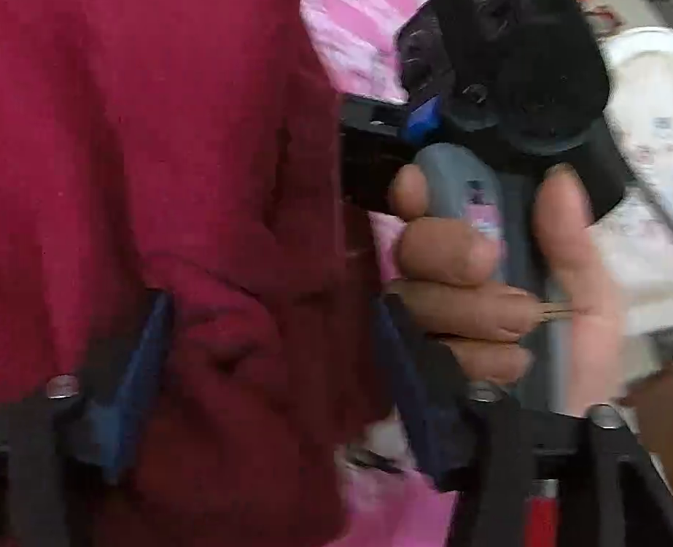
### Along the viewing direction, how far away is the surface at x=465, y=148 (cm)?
about 14.3 cm

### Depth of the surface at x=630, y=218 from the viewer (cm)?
about 58.3 cm

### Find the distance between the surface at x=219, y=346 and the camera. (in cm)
about 11.0 cm

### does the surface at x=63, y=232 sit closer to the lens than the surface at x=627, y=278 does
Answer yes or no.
yes

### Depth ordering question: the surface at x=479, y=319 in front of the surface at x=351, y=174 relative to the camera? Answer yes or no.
yes

